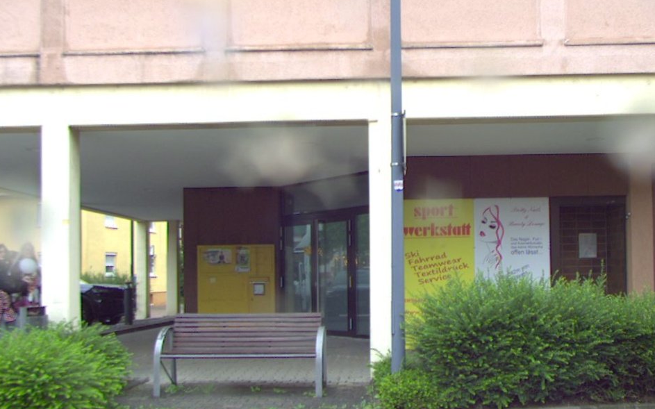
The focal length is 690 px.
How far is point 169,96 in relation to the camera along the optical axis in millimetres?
8568

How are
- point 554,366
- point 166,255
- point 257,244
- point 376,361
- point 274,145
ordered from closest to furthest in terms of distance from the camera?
point 554,366
point 376,361
point 274,145
point 257,244
point 166,255

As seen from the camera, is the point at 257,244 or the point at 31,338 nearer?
the point at 31,338

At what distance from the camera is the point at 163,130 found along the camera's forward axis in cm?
923

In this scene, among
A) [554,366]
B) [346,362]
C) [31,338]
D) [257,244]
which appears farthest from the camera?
[257,244]

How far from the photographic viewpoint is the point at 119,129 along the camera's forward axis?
919 centimetres

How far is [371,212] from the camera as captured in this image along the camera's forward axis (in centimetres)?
807

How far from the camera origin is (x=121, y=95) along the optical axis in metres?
8.62

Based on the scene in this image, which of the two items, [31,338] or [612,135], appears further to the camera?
[612,135]

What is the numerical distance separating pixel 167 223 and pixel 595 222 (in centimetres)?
1452

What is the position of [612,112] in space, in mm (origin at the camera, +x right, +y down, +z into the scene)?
(3422, -1051, 8198)

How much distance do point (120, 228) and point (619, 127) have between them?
1429 inches

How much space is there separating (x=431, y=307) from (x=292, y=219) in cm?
756

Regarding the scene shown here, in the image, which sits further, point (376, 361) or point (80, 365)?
point (376, 361)

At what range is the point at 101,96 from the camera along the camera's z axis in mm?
8638

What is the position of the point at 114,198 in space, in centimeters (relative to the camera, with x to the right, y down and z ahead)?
(-509, -11, 1696)

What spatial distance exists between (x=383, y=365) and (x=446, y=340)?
3.83 ft

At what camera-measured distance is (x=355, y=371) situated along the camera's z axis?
8.63 metres

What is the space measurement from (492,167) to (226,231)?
6.00 metres

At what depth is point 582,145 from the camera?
34.2 feet

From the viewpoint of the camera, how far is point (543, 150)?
35.2ft

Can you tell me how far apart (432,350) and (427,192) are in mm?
4657

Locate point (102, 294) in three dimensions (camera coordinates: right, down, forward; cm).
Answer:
(-580, 226, 1802)
